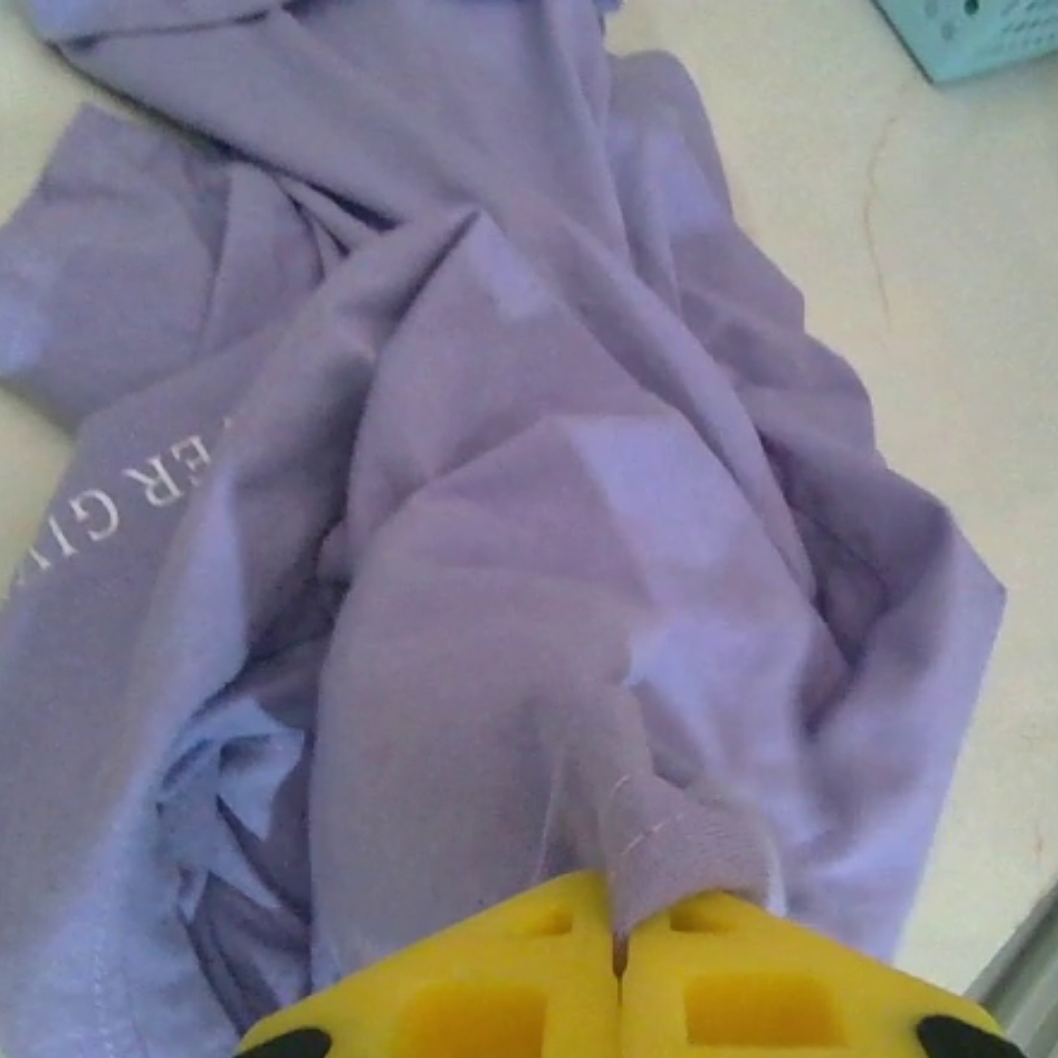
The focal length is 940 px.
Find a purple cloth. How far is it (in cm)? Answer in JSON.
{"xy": [477, 561], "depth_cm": 18.5}
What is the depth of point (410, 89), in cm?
29.0
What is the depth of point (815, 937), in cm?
7.6
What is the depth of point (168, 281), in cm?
24.5
